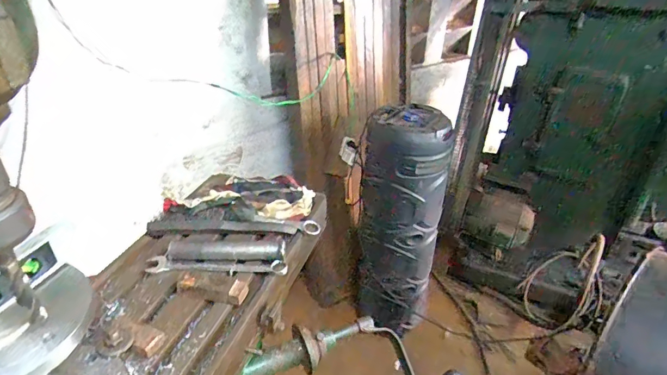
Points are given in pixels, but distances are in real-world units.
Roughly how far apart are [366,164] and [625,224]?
1.279 metres

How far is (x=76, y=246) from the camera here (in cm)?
149.1

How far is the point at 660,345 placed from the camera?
1.024m

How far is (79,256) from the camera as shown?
150.2cm

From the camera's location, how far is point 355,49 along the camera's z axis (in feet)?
5.109

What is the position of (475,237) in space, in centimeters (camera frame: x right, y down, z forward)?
(62.4, 22.2, 186.7)

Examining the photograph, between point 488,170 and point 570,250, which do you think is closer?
point 570,250

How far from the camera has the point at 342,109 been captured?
1.536 meters

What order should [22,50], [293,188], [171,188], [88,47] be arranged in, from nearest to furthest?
1. [22,50]
2. [293,188]
3. [88,47]
4. [171,188]

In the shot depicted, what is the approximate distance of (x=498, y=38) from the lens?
158.5 centimetres

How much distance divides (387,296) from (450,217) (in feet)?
1.637

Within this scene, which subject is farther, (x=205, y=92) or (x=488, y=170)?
(x=488, y=170)

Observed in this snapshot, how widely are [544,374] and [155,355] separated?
145.5 centimetres

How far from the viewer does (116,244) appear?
61.40 inches

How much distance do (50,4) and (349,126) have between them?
0.959 m

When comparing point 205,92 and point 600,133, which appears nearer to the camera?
point 205,92

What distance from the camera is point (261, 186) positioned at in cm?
87.9

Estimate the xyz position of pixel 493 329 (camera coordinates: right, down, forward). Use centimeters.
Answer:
(67.7, 60.1, 179.7)

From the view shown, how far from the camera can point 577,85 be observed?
163.8 cm

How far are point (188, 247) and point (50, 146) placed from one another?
100.3cm

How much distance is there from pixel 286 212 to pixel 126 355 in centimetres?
35.5

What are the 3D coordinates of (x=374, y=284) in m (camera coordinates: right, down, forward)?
(0.155, 0.371, 1.619)

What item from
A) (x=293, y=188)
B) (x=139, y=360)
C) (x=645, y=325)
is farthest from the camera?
(x=645, y=325)
